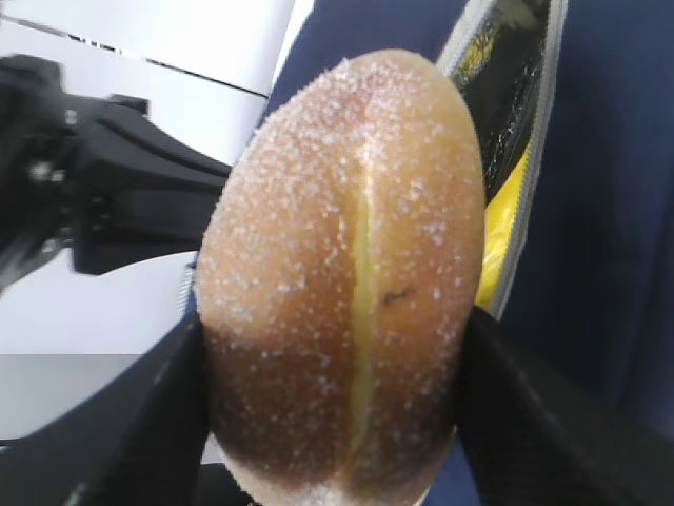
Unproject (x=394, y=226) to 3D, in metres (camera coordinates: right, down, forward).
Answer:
(0.011, -0.001, 0.100)

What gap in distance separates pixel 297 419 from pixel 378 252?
0.04m

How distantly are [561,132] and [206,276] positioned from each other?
0.09 m

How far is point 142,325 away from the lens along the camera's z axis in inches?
32.53

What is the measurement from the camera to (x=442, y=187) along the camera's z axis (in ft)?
0.34

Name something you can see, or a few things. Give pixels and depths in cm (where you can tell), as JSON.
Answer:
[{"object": "bread", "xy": [348, 286], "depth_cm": 9.9}, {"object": "banana", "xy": [508, 237]}]

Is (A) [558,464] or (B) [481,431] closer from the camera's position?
(A) [558,464]

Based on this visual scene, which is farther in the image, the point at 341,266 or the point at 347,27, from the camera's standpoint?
the point at 347,27

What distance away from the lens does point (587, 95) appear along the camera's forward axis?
0.404 feet

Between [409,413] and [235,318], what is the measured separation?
0.04 meters

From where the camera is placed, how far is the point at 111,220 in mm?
220

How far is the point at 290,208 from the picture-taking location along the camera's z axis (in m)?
0.10

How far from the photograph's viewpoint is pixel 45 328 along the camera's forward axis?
2.536 feet

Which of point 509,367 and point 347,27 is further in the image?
point 347,27

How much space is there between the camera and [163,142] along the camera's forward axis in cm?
22.7

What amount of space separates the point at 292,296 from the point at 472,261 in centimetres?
3.7

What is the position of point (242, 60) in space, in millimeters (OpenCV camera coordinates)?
(-137, -245, 735)

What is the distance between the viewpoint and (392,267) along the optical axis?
9.8 cm
